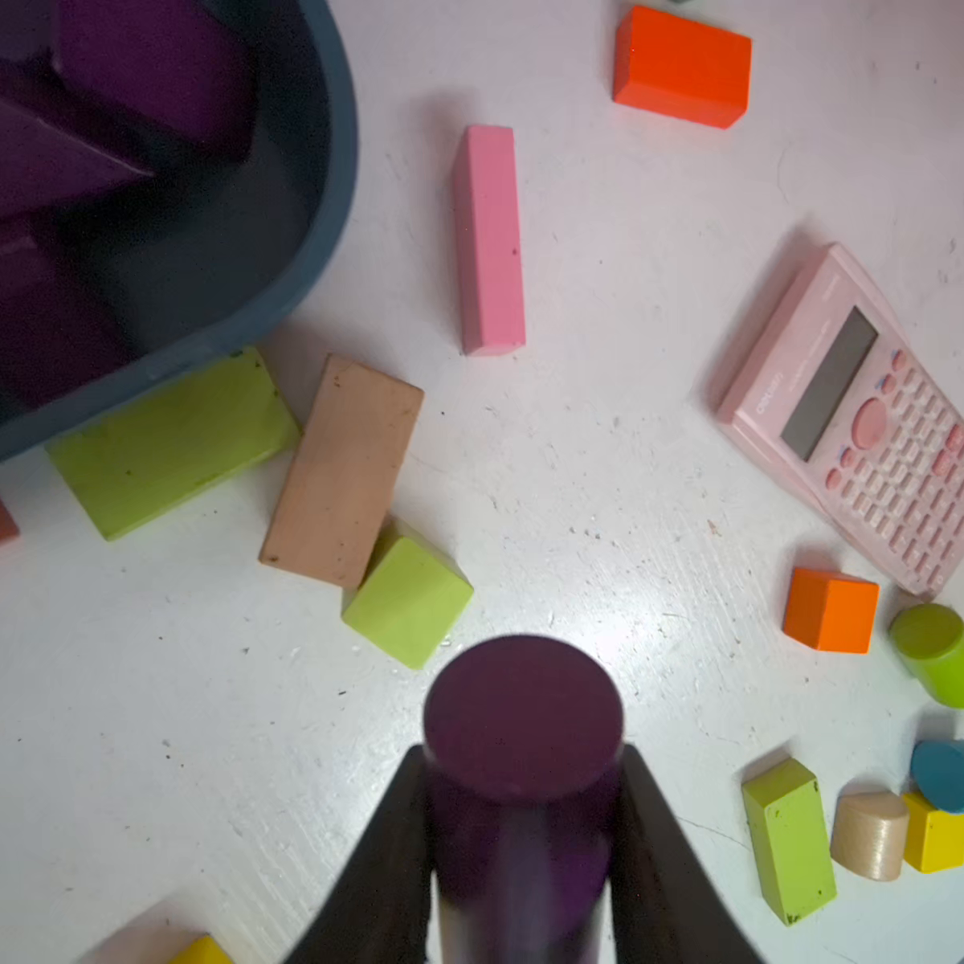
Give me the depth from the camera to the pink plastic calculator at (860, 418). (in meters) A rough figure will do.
0.22 m
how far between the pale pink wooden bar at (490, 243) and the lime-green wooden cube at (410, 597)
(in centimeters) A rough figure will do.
10 cm
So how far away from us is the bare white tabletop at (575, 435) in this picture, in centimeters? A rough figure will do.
20 cm
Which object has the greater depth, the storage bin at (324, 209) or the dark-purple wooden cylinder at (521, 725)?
the storage bin
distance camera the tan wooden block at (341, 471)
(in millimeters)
152 mm
